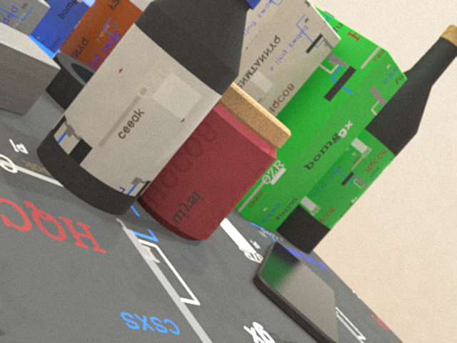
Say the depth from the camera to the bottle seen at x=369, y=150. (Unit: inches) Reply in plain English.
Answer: The range from the camera to the bottle seen at x=369, y=150 is 24.6 inches.
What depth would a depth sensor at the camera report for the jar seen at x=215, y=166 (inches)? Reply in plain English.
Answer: The distance between the lens and the jar seen at x=215, y=166 is 14.0 inches.
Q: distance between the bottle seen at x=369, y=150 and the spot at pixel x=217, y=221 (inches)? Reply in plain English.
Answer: The Euclidean distance from the bottle seen at x=369, y=150 to the spot at pixel x=217, y=221 measures 11.8 inches.
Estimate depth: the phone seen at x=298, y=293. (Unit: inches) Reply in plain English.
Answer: The camera sees the phone seen at x=298, y=293 at a depth of 17.2 inches.
